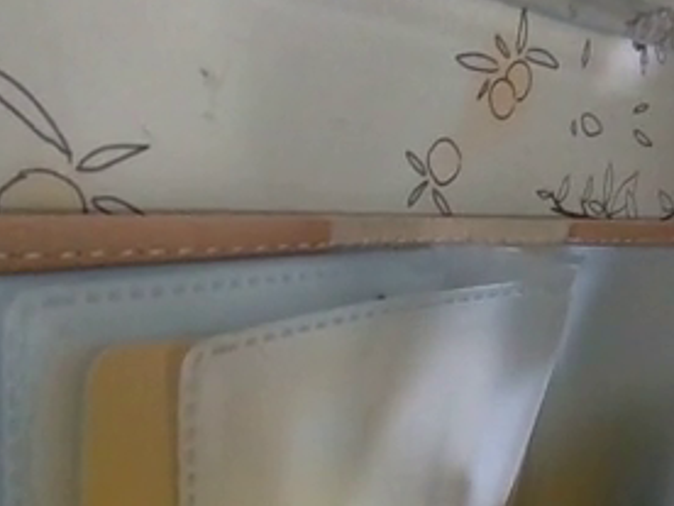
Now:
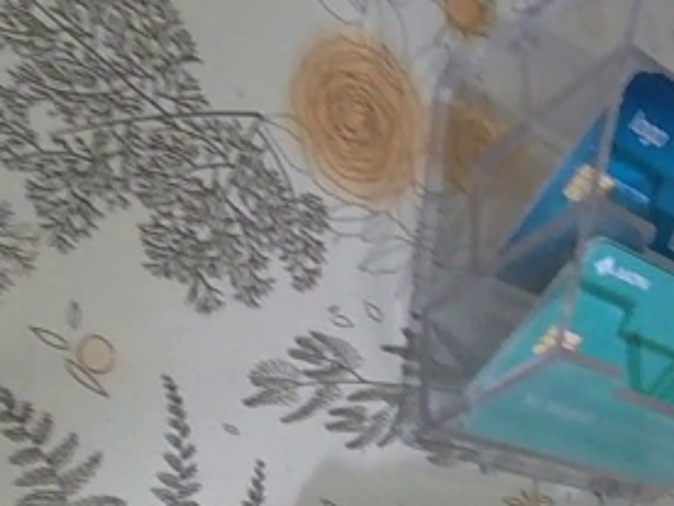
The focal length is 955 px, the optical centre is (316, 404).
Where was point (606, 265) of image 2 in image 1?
out of view
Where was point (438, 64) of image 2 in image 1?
out of view
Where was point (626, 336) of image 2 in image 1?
out of view
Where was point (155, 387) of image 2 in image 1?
out of view
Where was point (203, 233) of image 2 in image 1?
out of view
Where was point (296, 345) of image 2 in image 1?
out of view
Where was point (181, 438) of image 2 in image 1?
out of view
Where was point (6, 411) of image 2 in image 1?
out of view
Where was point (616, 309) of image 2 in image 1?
out of view
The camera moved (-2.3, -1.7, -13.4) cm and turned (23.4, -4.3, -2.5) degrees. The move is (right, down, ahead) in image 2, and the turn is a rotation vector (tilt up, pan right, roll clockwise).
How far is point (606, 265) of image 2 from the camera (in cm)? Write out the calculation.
In image 1: out of view, so can't triangulate
Estimated depth ≈ 21.3 cm
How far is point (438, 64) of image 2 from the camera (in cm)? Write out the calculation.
In image 1: out of view, so can't triangulate
Estimated depth ≈ 24.7 cm
